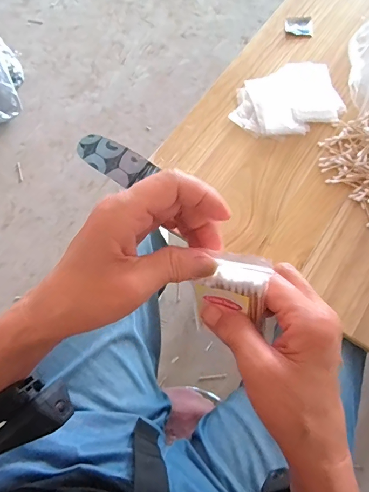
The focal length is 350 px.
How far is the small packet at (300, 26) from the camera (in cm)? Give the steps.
Opposite edges: (284, 27), (312, 27)
Physical size ≈ 5.5 cm
Apparent size = 312 - 284 = 28 px
Depth = focal length · physical size / apparent size = 350 · 5.5 / 28 = 68.8 cm
